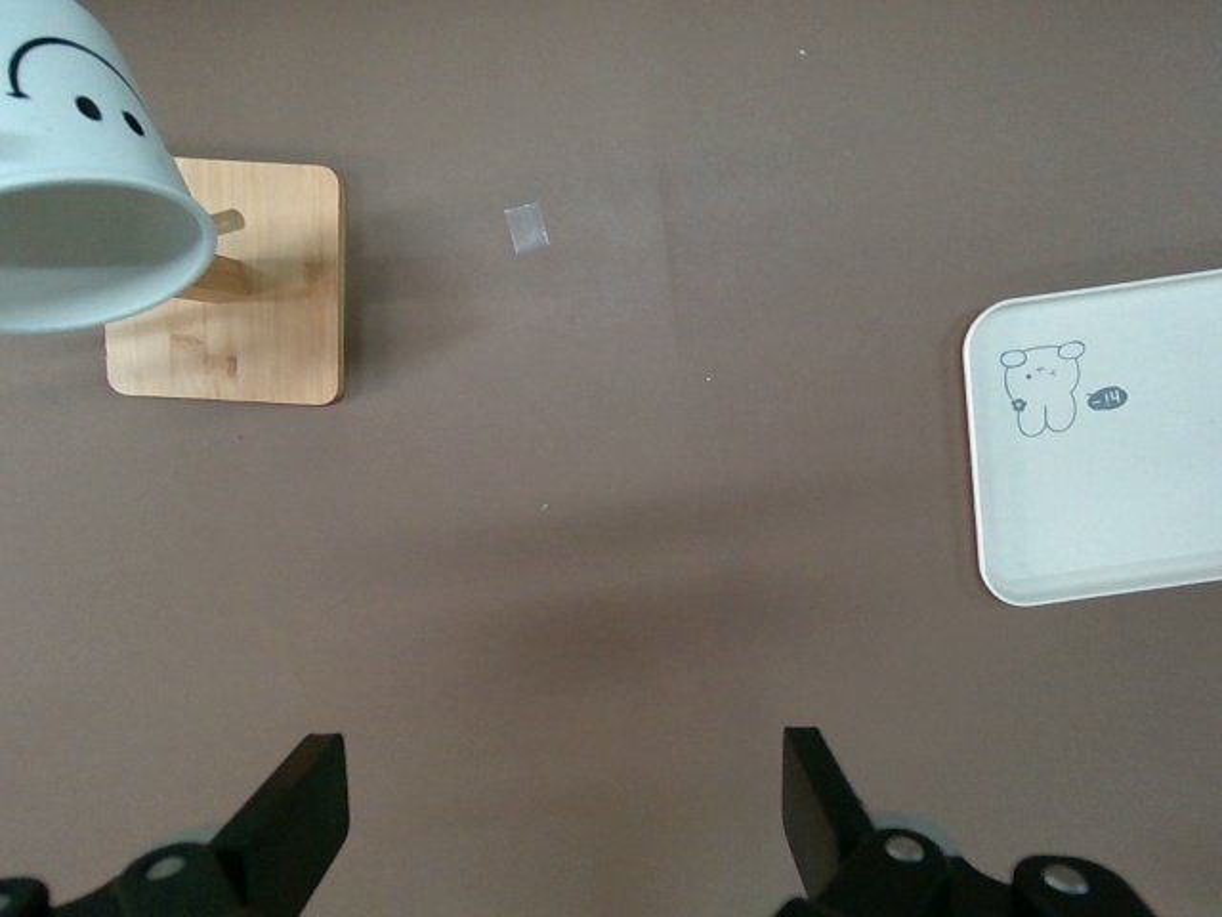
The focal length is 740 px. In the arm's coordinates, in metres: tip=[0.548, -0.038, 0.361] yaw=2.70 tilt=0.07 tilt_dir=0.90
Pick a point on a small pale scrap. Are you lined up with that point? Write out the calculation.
Small pale scrap: at (527, 230)
Spot straight below the gripper: (611, 472)
Gap right in the picture ≈ -0.054 m
Gap up in the picture ≈ 0.168 m
Picture right, in the arm's axes = (cos(yaw), sin(yaw)) = (cos(2.70), sin(2.70)) = (-0.904, 0.427)
Picture up, in the arm's axes = (-sin(yaw), cos(yaw)) = (-0.427, -0.904)
Move = gap right · picture right + gap up · picture up = -0.054 · (-0.904, 0.427) + 0.168 · (-0.427, -0.904) = (-0.023, -0.175) m
Target = tip + move = (0.548, -0.038) + (-0.023, -0.175) = (0.525, -0.213) m
Distance to move = √((-0.023)² + (-0.175)²) = 0.177 m
Lined up (within 0.02 m)? 0.177 ≥ 0.02, so no
